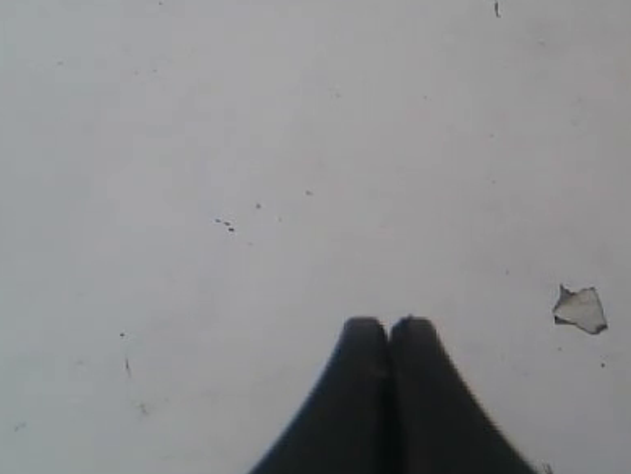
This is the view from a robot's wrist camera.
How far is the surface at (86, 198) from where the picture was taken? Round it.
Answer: Roughly 32 centimetres from the viewpoint.
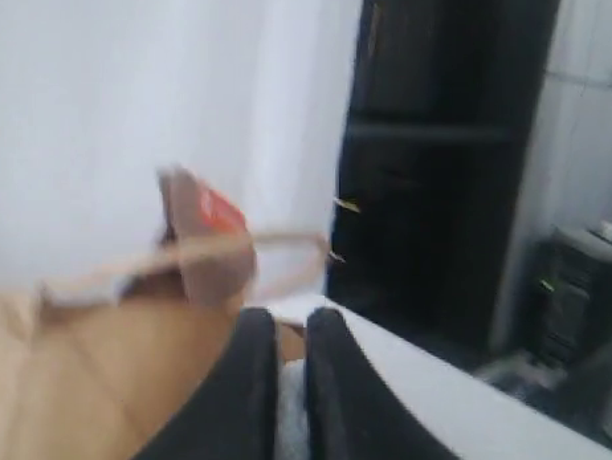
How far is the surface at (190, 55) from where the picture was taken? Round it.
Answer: Roughly 78 centimetres from the viewpoint.
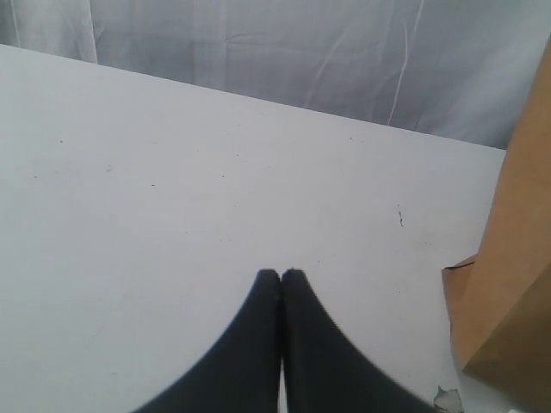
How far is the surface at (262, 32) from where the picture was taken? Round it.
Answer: Roughly 77 centimetres from the viewpoint.
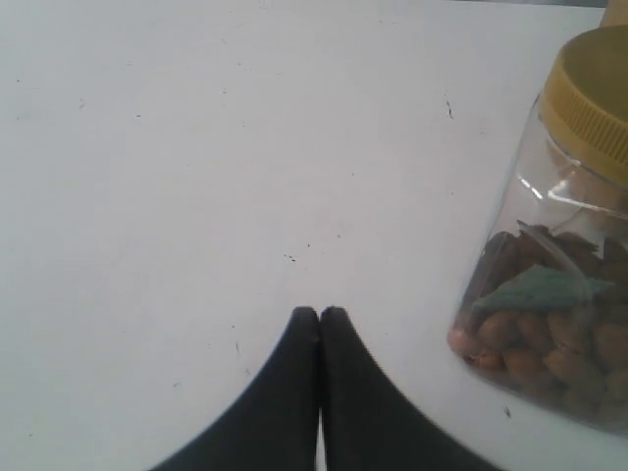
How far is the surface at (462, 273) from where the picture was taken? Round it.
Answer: Roughly 30 centimetres from the viewpoint.
